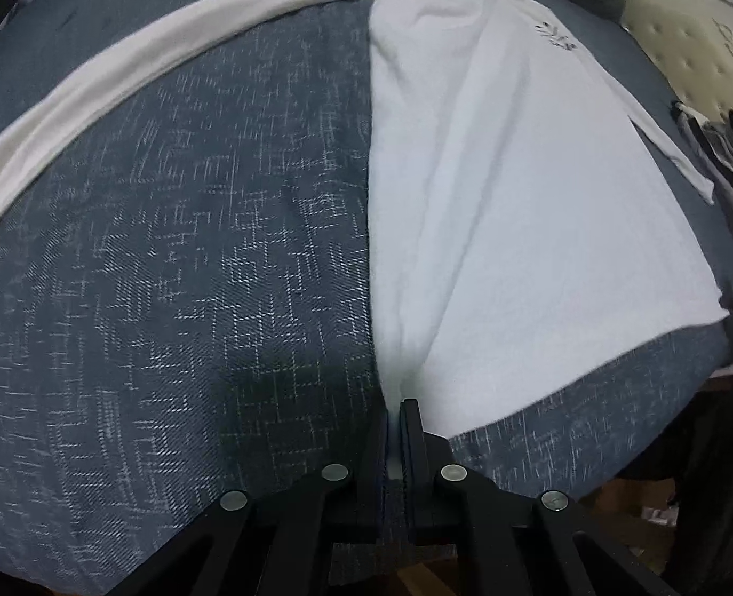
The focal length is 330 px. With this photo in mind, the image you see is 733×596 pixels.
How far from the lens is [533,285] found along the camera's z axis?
0.608ft

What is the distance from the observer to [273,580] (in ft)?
0.142

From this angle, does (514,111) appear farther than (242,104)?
Yes

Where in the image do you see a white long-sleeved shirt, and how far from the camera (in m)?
(496, 196), 0.200 m

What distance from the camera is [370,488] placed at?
0.256ft

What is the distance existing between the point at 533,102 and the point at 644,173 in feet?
0.662

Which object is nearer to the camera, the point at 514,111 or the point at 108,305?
the point at 108,305

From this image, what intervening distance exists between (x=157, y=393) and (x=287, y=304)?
0.236 feet

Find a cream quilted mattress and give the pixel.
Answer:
(710, 36)

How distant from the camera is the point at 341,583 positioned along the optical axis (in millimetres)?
108

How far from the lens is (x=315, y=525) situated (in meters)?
0.061

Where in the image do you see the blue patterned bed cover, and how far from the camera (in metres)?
(176, 276), 0.130 metres

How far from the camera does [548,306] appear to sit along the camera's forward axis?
0.185 metres

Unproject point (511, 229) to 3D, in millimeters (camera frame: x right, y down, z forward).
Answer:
(92, -45, 195)

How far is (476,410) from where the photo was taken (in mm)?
155

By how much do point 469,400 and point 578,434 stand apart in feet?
0.306

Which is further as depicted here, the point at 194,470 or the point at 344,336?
the point at 344,336

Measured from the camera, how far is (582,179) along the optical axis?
24.1 centimetres

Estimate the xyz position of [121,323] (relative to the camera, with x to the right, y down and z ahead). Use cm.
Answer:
(-10.9, 0.9, 11.6)

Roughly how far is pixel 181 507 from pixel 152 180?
0.154m
